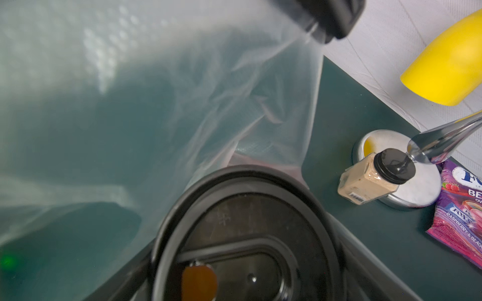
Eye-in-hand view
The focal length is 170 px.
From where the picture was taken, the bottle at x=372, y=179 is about 23.6 cm away.
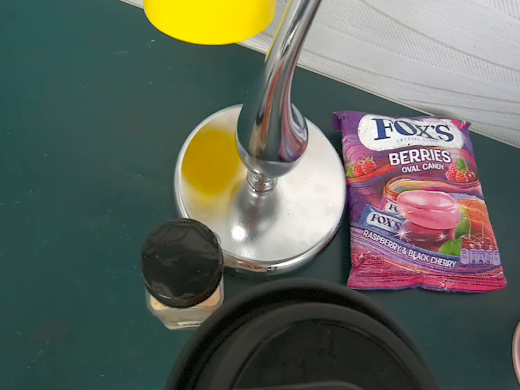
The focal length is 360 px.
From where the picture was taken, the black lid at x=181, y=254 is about 19.1 cm away.
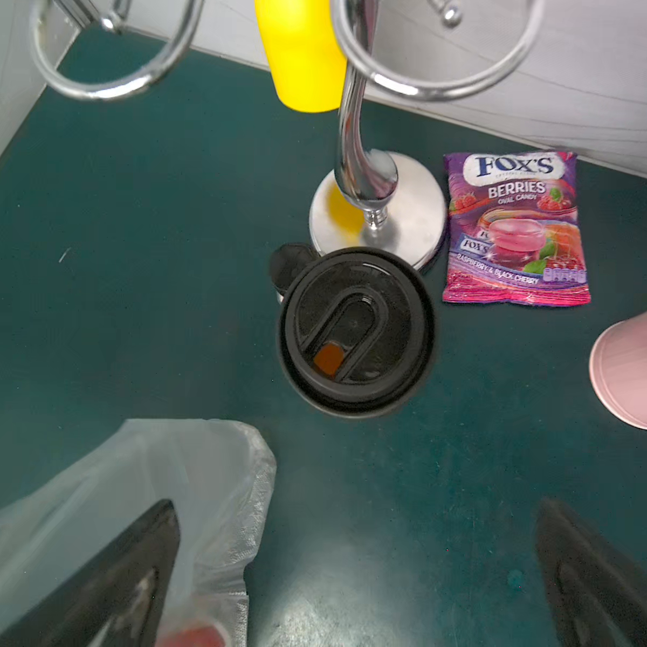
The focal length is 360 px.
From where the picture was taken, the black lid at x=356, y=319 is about 19.2 cm away.
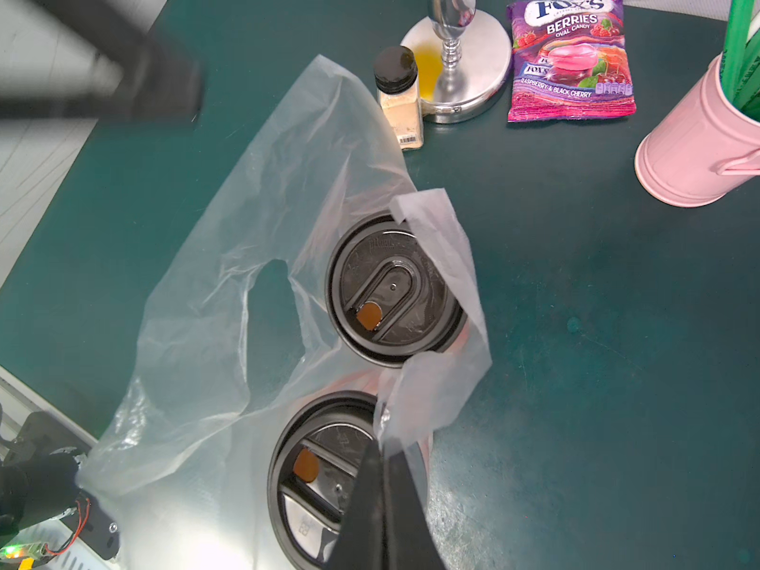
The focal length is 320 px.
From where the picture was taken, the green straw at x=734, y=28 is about 22.6 cm away.
